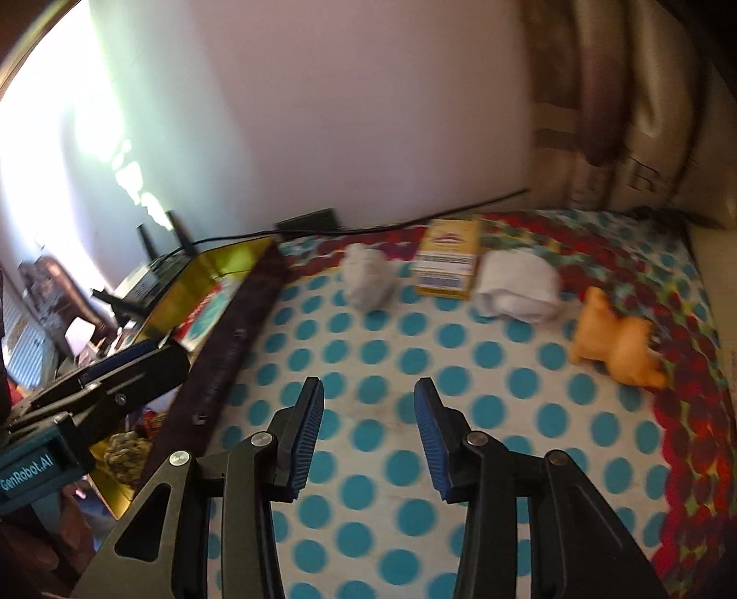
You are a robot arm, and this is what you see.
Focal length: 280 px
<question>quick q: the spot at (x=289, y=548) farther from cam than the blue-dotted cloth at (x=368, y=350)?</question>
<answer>No</answer>
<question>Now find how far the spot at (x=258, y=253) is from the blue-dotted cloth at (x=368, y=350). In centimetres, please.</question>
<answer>Roughly 20.3 centimetres.</answer>
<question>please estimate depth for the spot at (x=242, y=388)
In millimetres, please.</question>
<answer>Roughly 235 millimetres from the viewpoint.</answer>
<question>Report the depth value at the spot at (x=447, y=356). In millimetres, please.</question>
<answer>About 202 millimetres.</answer>
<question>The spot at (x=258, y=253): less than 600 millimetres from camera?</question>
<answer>Yes</answer>
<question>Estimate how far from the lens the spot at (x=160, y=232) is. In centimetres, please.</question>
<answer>The depth is 44.6 centimetres.</answer>
